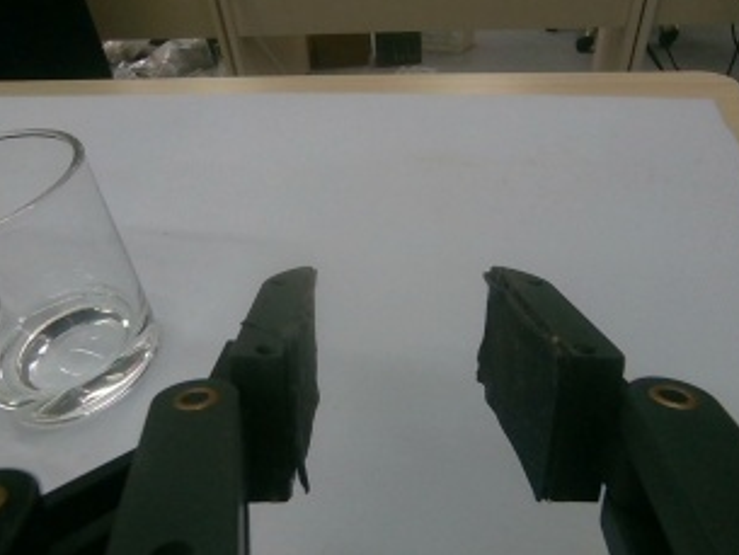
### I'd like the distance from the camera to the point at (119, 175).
12.9 in.

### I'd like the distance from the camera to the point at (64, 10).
52.1 in.

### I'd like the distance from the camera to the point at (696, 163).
10.9 in.

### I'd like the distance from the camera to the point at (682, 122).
12.2 in.

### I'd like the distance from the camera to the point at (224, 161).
12.9 in.

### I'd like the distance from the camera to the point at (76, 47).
54.3 in.

